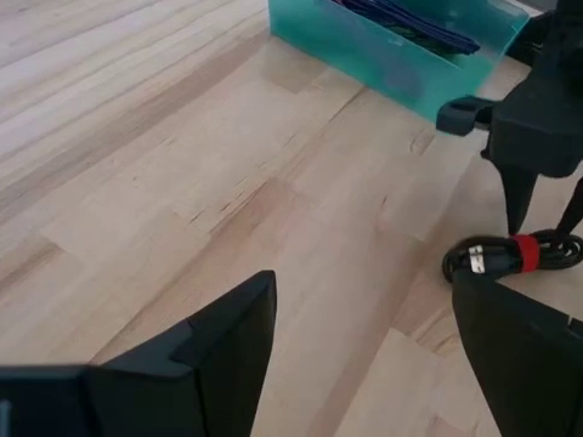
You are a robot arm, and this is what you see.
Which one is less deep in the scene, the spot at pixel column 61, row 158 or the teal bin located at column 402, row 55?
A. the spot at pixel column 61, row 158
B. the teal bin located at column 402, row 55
A.
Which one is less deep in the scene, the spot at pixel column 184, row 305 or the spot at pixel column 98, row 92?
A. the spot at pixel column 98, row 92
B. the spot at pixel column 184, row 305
B.
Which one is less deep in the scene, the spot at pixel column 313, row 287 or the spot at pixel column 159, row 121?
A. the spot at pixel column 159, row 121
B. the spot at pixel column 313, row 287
B.
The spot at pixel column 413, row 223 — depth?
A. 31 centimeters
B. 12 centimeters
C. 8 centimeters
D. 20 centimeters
A.
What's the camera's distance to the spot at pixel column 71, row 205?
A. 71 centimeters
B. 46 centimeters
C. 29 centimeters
C.
